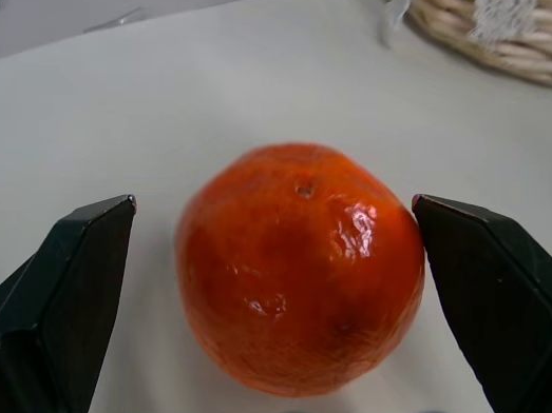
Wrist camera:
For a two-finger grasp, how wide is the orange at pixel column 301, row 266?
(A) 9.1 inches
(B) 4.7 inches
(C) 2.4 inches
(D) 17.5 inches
(C)
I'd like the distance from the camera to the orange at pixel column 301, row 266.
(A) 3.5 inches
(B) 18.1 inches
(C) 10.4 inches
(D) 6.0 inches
(A)
